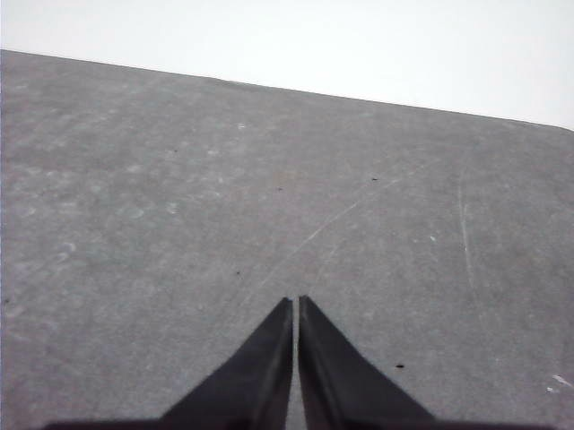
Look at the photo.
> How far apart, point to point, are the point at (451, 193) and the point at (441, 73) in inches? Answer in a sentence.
I get 11.8in.
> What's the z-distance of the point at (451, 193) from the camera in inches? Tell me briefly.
Estimated at 17.6in.
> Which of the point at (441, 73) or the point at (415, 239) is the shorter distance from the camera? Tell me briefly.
Looks like the point at (415, 239).
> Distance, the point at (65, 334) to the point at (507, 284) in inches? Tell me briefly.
Looks like 12.5in.
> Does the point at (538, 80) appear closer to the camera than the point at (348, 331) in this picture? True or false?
False
